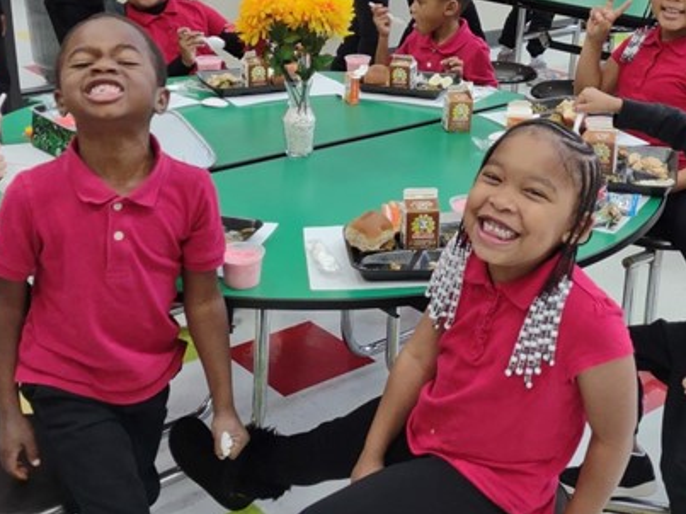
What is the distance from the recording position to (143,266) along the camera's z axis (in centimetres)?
174

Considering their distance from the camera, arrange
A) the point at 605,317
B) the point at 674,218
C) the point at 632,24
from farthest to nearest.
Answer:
the point at 632,24
the point at 674,218
the point at 605,317

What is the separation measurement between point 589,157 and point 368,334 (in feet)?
6.26

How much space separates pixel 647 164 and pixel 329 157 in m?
0.77

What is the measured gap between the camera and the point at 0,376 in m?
1.78

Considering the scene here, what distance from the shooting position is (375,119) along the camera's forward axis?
293 centimetres

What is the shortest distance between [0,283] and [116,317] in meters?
0.21

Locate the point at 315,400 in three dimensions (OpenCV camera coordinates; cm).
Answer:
(-8, 42, 298)

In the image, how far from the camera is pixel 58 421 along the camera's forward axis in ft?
5.69

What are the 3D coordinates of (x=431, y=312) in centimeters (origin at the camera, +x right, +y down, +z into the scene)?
(15, 9, 173)

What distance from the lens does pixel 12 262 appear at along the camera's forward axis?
1701 millimetres

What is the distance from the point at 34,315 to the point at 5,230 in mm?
173

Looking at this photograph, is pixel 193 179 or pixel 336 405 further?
pixel 336 405

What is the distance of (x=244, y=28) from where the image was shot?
7.94 ft

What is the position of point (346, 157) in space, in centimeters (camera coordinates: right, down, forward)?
(1, -25, 260)

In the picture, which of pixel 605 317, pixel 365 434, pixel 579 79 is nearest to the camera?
pixel 605 317

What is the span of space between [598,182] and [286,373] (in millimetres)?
1703

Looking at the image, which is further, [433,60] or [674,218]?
[433,60]

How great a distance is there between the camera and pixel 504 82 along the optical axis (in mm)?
4550

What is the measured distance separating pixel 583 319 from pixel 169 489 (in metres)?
1.37

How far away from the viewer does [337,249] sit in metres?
2.02

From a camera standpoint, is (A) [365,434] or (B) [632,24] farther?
(B) [632,24]

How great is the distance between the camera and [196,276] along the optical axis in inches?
70.8
